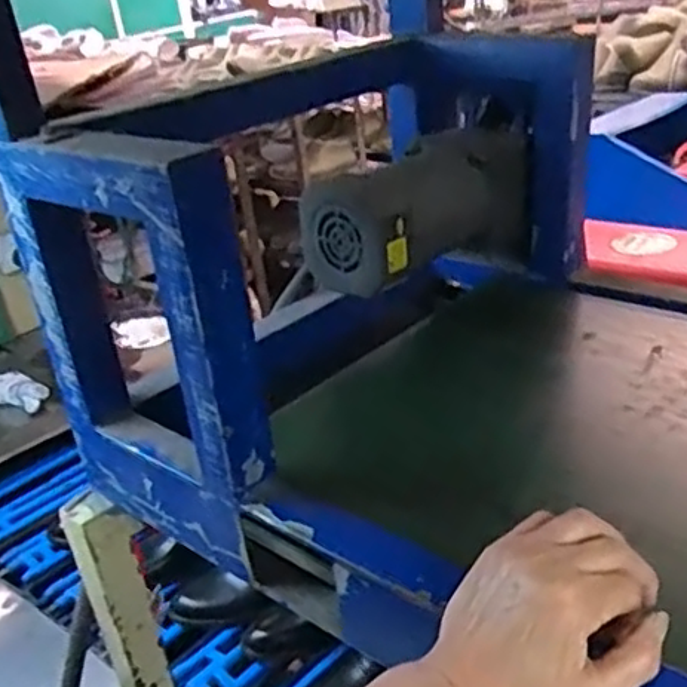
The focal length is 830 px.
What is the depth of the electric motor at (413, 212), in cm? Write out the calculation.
Edges: (300, 240), (527, 181)
Real size: about 22.8 cm
Size in the image = sqrt((527 - 300)^2 + (240 - 181)^2) = 235 px
Depth = focal length * real size / size in the image = 830 * 22.8 / 235 = 80.5 cm
